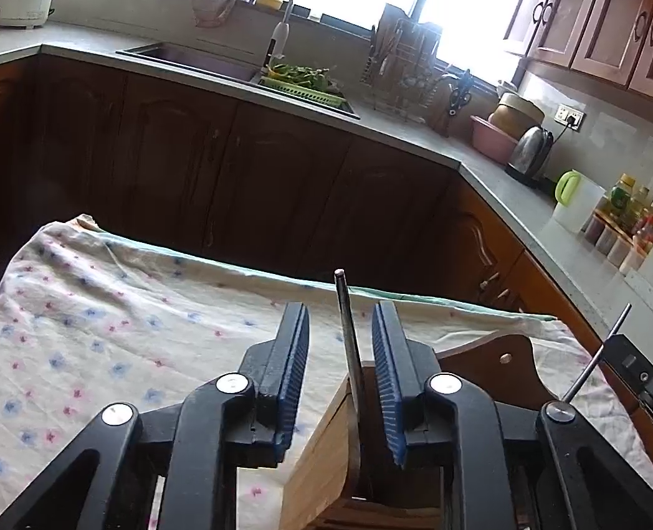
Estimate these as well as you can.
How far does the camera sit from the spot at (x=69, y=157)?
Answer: 1038 mm
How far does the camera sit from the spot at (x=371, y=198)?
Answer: 1208 mm
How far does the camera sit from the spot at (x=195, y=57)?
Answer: 1269 mm
